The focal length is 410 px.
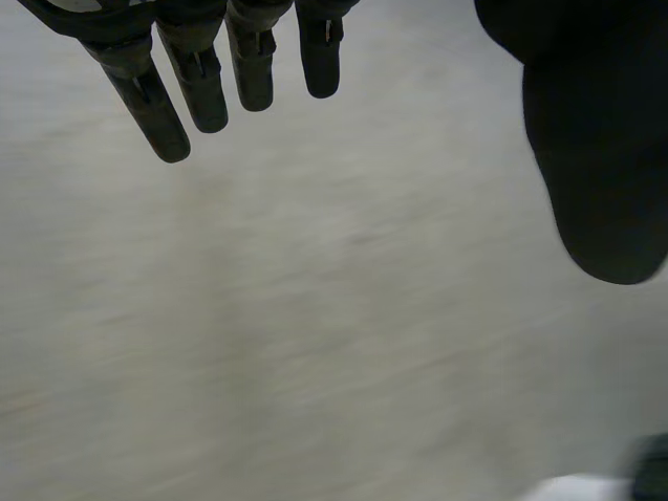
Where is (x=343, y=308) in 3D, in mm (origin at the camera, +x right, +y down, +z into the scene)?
(17, 104, 737)

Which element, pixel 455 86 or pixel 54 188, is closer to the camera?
pixel 54 188

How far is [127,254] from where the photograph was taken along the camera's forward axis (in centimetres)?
58.8

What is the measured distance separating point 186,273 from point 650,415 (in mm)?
1258

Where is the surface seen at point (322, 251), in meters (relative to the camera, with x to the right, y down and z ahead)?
(-0.021, 0.001, 0.754)

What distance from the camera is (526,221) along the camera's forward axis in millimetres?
1094

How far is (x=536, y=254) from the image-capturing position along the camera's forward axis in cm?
107.1

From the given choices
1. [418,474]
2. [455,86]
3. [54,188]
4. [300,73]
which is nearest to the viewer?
[54,188]

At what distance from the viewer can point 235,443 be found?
22.88 inches

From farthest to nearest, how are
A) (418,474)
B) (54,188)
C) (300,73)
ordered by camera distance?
(300,73), (418,474), (54,188)

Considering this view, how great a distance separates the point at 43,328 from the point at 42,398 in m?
0.085

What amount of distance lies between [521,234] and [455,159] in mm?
264

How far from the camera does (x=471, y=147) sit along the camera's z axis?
1.076 metres

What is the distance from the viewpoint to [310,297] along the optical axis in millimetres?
712

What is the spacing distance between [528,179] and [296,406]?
2.995 ft

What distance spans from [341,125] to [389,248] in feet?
0.929

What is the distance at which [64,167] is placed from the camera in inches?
22.95

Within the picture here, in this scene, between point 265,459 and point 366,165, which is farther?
point 366,165

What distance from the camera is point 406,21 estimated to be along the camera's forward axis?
111.0 cm

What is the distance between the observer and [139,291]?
1.906 feet

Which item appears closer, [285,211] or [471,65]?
[285,211]

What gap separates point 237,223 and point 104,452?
0.369 meters

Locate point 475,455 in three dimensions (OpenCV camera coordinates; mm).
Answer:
(272, 394, 782)
